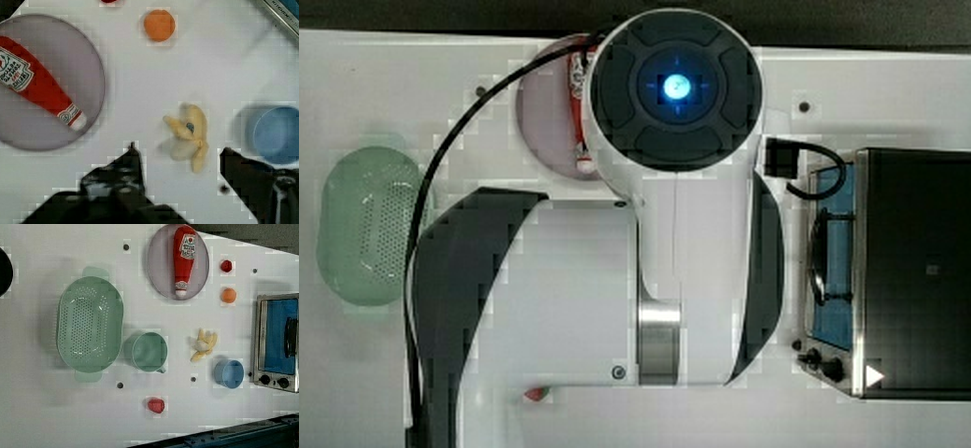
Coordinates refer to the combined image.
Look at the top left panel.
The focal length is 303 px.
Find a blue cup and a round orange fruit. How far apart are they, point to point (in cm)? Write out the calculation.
Blue cup: pixel (282, 135), depth ≈ 58.6 cm
Round orange fruit: pixel (159, 25), depth ≈ 57.7 cm
Difference across the image ≈ 31.7 cm
Depth difference = 58.6 − 57.7 = 0.9 cm
Total distance = √(difference across the image² + depth difference²) = √(31.7² + 0.9²) = 31.7 cm
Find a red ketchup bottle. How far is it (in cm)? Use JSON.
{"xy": [29, 82], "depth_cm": 52.6}
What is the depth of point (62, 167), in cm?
57.9
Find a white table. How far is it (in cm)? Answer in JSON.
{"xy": [215, 75], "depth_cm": 58.3}
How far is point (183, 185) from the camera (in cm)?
58.2
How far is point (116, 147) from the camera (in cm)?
58.0
